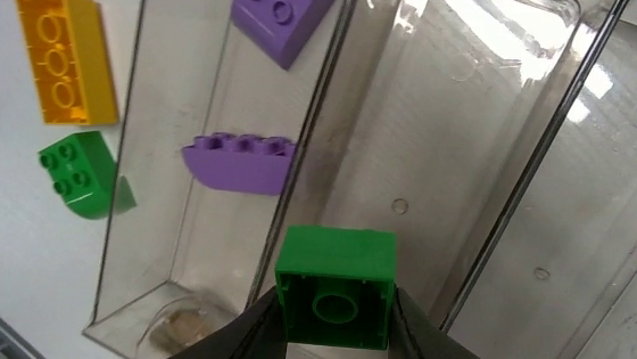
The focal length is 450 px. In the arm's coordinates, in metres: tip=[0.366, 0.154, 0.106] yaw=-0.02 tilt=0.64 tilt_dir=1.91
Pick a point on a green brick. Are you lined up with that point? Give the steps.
Green brick: at (336, 274)
Going straight down, the gripper lands at: (338, 296)
Offset right in the picture ≈ 0.007 m
Offset up in the picture ≈ 0.017 m
Picture right, in the arm's axes = (cos(yaw), sin(yaw)) = (cos(-0.02), sin(-0.02)) = (1.000, -0.020)
Picture up, in the arm's axes = (-sin(yaw), cos(yaw)) = (0.020, 1.000)
Move = offset right × picture right + offset up × picture up = 0.007 × (1.000, -0.020) + 0.017 × (0.020, 1.000) = (0.007, 0.017) m
New position = tip + move = (0.366, 0.154) + (0.007, 0.017) = (0.373, 0.171) m
Length of the move = √(0.007² + 0.017²) = 0.018 m
Lined up (within 0.02 m)? 0.018 < 0.02, so yes
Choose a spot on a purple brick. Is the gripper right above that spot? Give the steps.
Purple brick: at (247, 163)
Going straight down, the gripper lands at: (338, 296)
Offset right in the picture ≈ -0.063 m
Offset up in the picture ≈ 0.036 m
Picture right, in the arm's axes = (cos(yaw), sin(yaw)) = (cos(-0.02), sin(-0.02)) = (1.000, -0.020)
Picture up, in the arm's axes = (-sin(yaw), cos(yaw)) = (0.020, 1.000)
Move = offset right × picture right + offset up × picture up = -0.063 × (1.000, -0.020) + 0.036 × (0.020, 1.000) = (-0.062, 0.037) m
New position = tip + move = (0.366, 0.154) + (-0.062, 0.037) = (0.304, 0.191) m
Length of the move = √((-0.062)² + 0.037²) = 0.072 m
Lined up (within 0.02 m)? 0.072 ≥ 0.02, so no
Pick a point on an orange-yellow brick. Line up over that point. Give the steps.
Orange-yellow brick: at (63, 23)
Going straight down, the gripper lands at: (338, 296)
Offset right in the picture ≈ -0.170 m
Offset up in the picture ≈ 0.102 m
Picture right, in the arm's axes = (cos(yaw), sin(yaw)) = (cos(-0.02), sin(-0.02)) = (1.000, -0.020)
Picture up, in the arm's axes = (-sin(yaw), cos(yaw)) = (0.020, 1.000)
Move = offset right × picture right + offset up × picture up = -0.170 × (1.000, -0.020) + 0.102 × (0.020, 1.000) = (-0.168, 0.105) m
New position = tip + move = (0.366, 0.154) + (-0.168, 0.105) = (0.198, 0.259) m
Length of the move = √((-0.168)² + 0.105²) = 0.198 m
Already lined up (within 0.02 m)? 0.198 ≥ 0.02, so no
